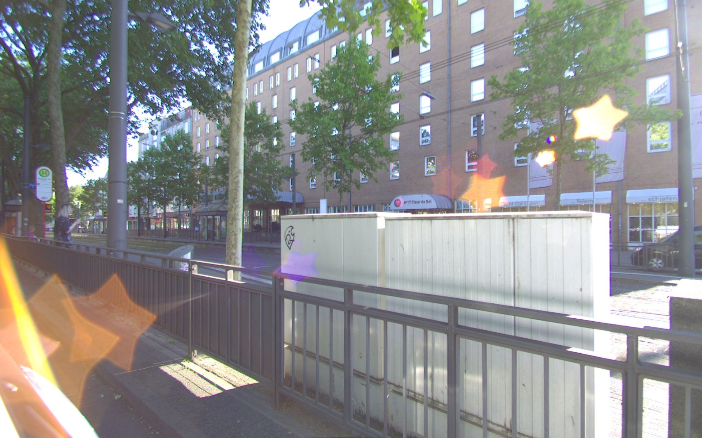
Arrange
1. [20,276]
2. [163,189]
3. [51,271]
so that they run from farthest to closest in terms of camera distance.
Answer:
[163,189], [20,276], [51,271]

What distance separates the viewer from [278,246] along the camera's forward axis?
2.96 metres

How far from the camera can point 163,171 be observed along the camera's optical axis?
37.5 metres

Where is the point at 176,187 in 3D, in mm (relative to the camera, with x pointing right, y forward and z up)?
(-17986, 38784, 3112)

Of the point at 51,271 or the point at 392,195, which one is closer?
the point at 51,271

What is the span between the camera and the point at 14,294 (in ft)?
26.1

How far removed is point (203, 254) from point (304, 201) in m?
22.9

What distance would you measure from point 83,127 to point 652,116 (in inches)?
981

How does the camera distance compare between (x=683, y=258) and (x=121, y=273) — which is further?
(x=683, y=258)

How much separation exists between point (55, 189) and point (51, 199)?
3824 mm

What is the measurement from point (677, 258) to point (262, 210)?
44.4 metres

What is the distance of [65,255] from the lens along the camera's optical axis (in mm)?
7652

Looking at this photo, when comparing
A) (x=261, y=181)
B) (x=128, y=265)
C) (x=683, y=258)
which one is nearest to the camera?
(x=128, y=265)

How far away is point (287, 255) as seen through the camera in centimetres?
2055

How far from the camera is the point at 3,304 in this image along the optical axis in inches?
279

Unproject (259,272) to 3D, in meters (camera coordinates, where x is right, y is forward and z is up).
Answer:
(-3.11, 13.15, -1.90)

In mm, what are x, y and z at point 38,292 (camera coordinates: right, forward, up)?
(-6324, 7519, -1500)

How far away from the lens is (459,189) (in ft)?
99.4

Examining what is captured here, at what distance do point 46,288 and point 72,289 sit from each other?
706 millimetres

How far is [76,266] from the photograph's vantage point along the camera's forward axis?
697cm

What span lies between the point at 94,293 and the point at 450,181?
28304 mm

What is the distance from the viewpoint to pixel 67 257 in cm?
751

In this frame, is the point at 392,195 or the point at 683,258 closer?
the point at 683,258
